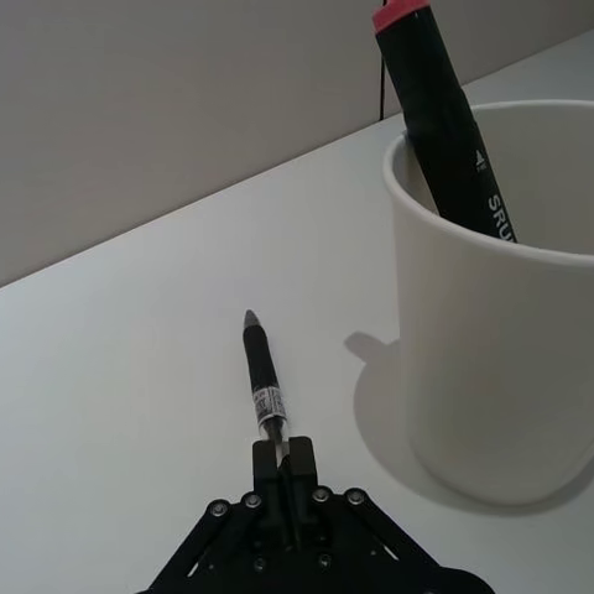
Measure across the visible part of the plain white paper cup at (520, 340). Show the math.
Actual size: about 13.9 cm
Edges: (520, 100), (520, 505)
Size in the image = 505 - 100 = 405 px
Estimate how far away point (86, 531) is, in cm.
19.1
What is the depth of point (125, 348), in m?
0.266
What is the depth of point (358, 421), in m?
0.216
